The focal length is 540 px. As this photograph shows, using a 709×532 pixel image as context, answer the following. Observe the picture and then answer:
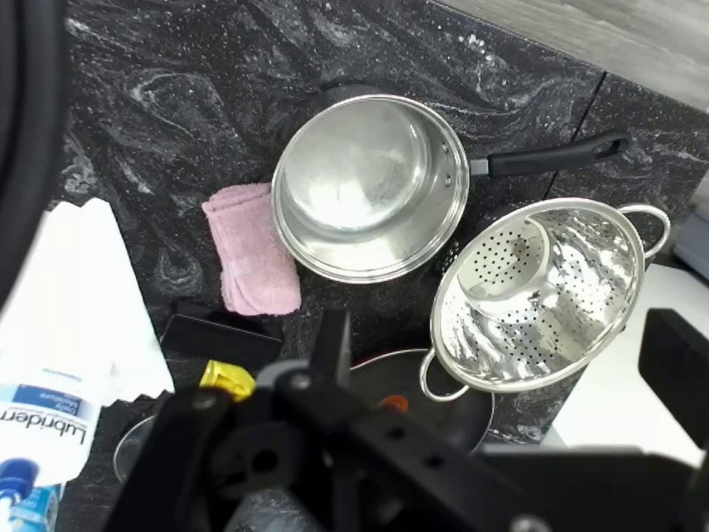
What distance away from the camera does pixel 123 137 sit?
0.502 metres

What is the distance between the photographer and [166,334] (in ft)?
1.930

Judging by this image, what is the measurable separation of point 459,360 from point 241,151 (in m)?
0.319

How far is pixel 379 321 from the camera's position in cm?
67.5

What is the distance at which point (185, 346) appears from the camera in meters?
0.601

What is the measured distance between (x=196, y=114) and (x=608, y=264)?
43.5 cm

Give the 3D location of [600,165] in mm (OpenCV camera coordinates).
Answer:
(294, -121, 629)

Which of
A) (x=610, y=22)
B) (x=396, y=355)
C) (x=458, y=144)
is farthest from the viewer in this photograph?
(x=610, y=22)

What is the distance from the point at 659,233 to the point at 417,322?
1.054 ft

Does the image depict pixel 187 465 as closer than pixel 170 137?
Yes

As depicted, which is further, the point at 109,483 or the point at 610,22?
the point at 610,22

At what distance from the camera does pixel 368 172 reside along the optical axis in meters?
0.564

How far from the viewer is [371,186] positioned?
1.877ft

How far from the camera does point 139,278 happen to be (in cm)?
57.7

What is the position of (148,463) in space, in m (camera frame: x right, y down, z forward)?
(-0.034, 0.033, 0.093)

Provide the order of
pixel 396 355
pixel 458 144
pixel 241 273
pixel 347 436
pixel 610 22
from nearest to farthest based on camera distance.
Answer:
pixel 347 436 < pixel 458 144 < pixel 241 273 < pixel 396 355 < pixel 610 22

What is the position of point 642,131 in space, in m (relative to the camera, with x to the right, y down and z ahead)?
(0.340, -0.158, 0.618)

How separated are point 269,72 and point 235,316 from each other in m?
0.267

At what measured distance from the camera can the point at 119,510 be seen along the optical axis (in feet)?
0.274

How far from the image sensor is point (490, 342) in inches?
24.58

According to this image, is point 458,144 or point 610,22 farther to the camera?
point 610,22

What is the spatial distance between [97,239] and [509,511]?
550 mm

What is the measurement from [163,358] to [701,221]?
2.144 metres
